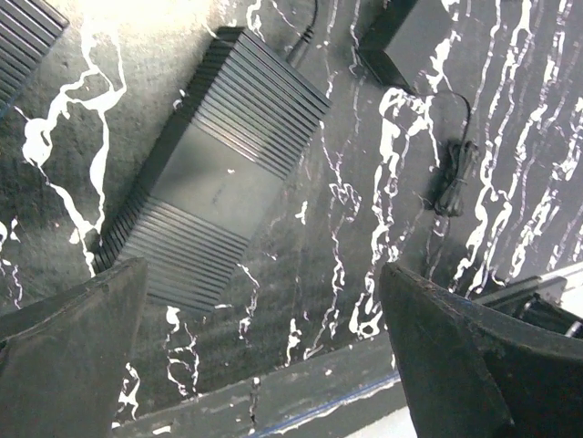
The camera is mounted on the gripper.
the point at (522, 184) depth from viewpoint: 0.421 m
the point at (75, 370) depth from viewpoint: 0.093 m
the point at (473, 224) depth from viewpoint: 0.396 m
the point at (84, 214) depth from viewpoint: 0.191 m
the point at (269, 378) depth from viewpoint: 0.314 m
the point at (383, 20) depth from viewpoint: 0.241 m
